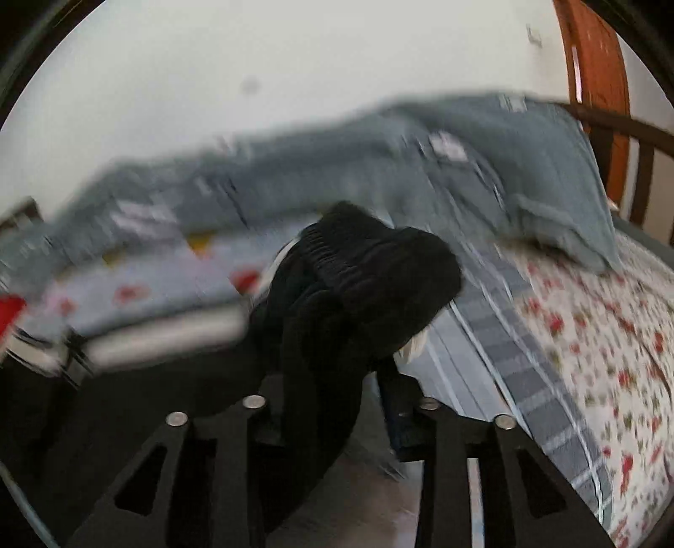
farther item, the spot at pixel 418,489 vs the spot at pixel 184,295: The spot at pixel 184,295.
true distance the spot at pixel 506,145 to the spot at pixel 195,158: 57.5 centimetres.
depth to the spot at pixel 195,158: 41.2 centimetres.
distance between the spot at pixel 418,489 and the spot at pixel 331,71: 80.6 centimetres.
the spot at pixel 506,145 distance from lens: 32.4 centimetres.
the spot at pixel 241,269 distance from lens: 36.9 centimetres.
the spot at pixel 331,71 camera depth: 51.8 centimetres.
the spot at pixel 519,307 camera range: 22.7 centimetres.
